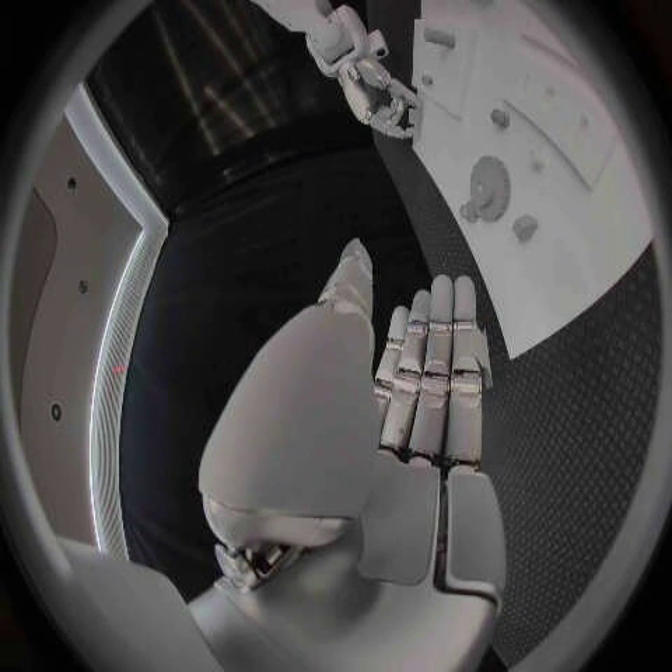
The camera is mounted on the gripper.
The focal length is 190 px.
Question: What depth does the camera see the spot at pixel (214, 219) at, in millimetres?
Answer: 1152 mm.

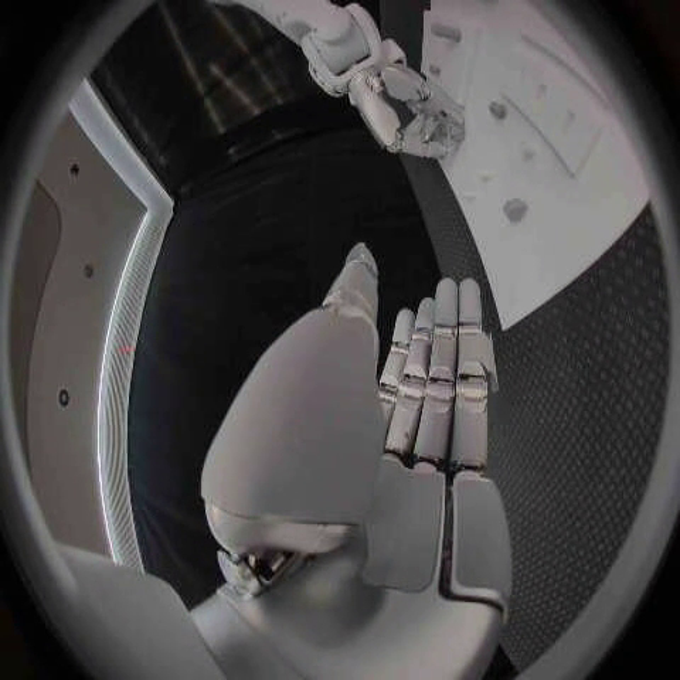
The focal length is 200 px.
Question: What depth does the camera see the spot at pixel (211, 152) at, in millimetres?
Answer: 1054 mm.

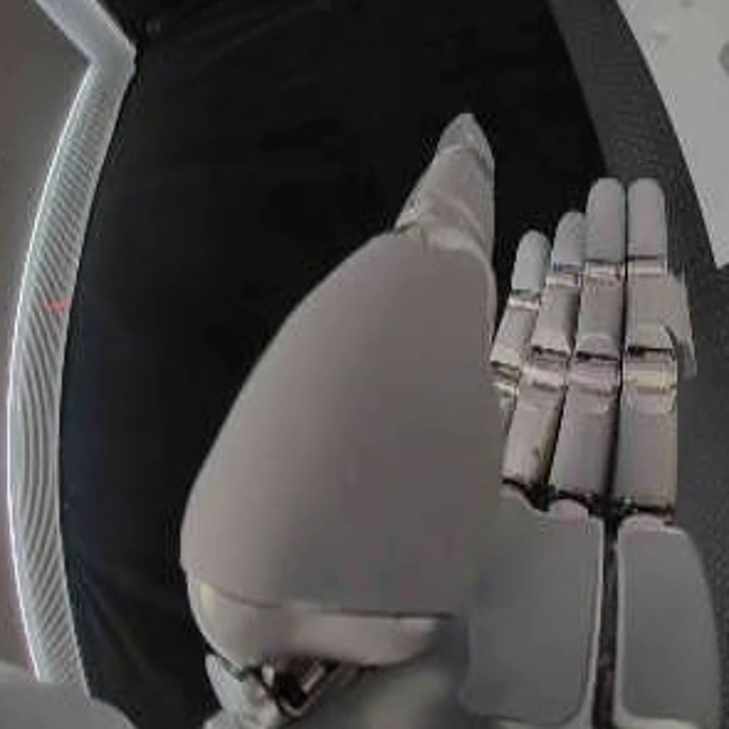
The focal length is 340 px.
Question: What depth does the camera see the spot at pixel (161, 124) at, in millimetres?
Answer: 1073 mm.

